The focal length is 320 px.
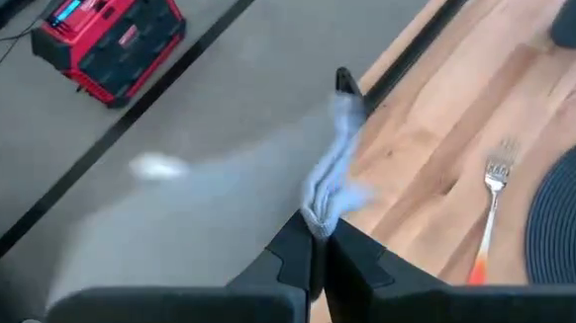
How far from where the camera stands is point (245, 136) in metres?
1.20

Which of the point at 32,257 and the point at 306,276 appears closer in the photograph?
the point at 306,276

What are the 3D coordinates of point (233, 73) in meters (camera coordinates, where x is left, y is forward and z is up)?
(0.222, 1.310, 0.357)

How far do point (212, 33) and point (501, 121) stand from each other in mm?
1244

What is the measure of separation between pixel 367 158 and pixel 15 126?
1509mm

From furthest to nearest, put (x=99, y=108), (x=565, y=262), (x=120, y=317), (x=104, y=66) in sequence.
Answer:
(x=99, y=108) > (x=104, y=66) > (x=565, y=262) > (x=120, y=317)

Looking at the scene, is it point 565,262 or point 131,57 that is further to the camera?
point 131,57

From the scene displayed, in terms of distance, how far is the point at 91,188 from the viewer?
3.887ft

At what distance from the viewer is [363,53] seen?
1.27m

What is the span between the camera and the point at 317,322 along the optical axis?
0.36m

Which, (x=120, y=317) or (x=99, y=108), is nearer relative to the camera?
(x=120, y=317)

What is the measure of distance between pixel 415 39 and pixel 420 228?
0.27m

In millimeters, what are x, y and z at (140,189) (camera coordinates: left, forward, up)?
(535, 1157, -101)

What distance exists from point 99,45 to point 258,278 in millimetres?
1169

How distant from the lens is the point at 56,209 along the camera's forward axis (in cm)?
117.1

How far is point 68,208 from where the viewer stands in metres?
1.17

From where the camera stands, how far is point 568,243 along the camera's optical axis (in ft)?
1.19

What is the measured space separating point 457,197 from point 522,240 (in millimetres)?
85

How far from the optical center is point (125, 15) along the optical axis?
102.0cm

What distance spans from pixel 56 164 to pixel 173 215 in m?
0.55

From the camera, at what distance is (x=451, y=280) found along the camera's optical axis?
1.204 ft

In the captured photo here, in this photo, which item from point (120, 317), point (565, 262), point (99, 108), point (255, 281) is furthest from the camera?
point (99, 108)

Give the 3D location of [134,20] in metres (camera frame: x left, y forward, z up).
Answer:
(0.505, 1.059, 0.464)
